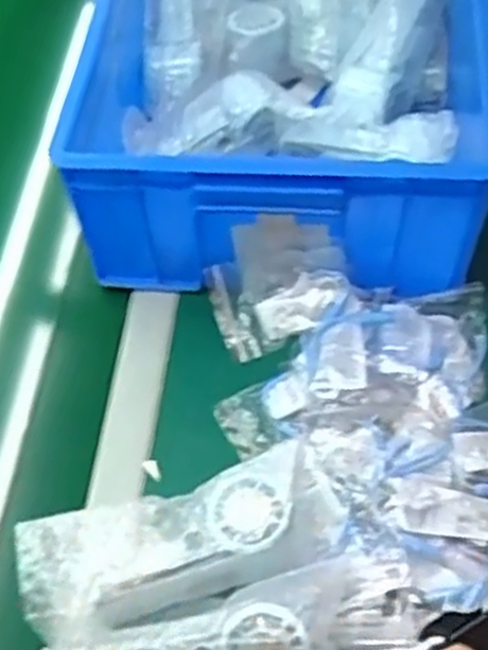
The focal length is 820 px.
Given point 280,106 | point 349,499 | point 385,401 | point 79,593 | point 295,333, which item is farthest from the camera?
point 280,106

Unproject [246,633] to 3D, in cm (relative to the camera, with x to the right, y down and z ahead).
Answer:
(0.1, 19.1, 50.2)

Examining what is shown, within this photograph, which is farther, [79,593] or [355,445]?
[355,445]

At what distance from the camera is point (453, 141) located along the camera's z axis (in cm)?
73.3

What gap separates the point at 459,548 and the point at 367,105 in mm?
437

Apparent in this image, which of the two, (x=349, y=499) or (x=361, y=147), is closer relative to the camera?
(x=349, y=499)

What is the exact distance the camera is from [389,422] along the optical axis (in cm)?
64.4

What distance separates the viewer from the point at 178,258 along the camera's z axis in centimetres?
72.1

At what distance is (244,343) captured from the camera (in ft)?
2.326

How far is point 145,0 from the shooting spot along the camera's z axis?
0.852 meters

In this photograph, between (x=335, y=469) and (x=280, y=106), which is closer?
(x=335, y=469)

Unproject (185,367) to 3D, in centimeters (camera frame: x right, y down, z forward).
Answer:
(-5.2, 3.7, 70.9)

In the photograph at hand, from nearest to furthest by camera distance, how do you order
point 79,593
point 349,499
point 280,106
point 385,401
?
point 79,593
point 349,499
point 385,401
point 280,106

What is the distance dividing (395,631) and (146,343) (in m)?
0.306

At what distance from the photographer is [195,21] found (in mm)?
871

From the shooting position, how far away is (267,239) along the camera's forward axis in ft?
2.259

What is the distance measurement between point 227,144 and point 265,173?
21.7 cm

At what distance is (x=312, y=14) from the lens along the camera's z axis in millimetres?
855

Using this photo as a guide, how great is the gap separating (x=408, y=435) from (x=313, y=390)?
8.0cm

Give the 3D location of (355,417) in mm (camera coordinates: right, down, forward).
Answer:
(86, 72, 637)

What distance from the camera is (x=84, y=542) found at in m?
0.542

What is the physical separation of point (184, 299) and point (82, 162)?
0.169 m

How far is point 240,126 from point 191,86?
67 mm
